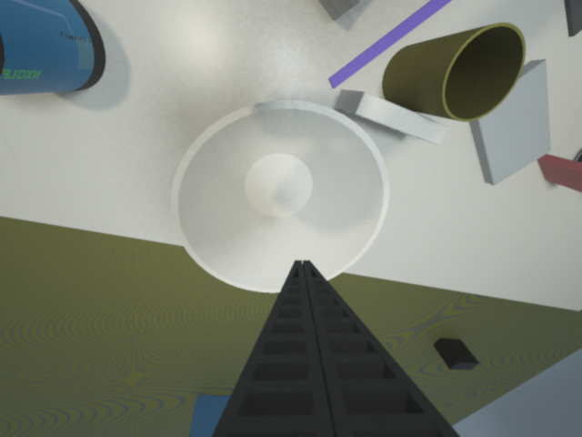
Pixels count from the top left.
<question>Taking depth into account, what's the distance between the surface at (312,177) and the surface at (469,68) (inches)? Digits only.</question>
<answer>6</answer>
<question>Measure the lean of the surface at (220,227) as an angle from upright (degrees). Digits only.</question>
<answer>35</answer>
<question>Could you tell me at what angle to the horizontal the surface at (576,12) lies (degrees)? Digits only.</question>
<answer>2</answer>
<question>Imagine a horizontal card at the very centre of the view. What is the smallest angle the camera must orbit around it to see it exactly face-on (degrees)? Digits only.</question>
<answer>33</answer>
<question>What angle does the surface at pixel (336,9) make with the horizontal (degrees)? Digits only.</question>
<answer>90</answer>
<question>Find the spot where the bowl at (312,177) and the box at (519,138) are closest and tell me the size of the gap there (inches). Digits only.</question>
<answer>5</answer>
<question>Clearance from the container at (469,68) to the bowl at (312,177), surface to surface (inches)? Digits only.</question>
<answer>2</answer>
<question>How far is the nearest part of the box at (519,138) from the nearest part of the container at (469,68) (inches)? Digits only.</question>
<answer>2</answer>
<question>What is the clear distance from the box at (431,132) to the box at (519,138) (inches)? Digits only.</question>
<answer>2</answer>
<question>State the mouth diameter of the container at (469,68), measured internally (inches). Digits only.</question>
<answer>2</answer>
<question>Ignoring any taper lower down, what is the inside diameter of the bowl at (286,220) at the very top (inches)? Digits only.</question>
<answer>7</answer>
